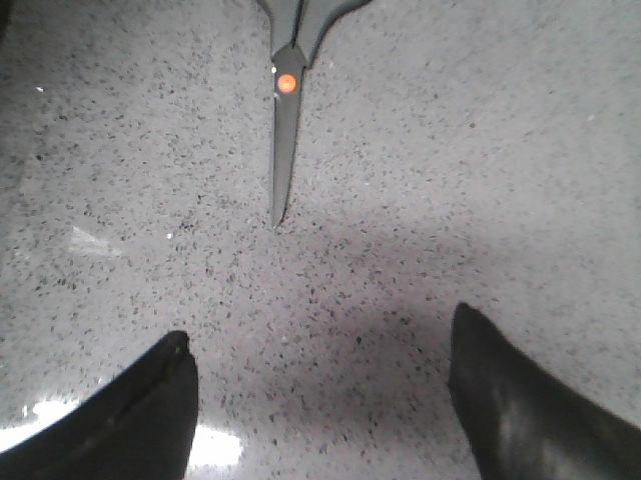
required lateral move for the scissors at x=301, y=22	left
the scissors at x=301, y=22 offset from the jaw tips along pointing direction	20.9 cm
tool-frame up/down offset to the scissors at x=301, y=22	up by 8.2 cm
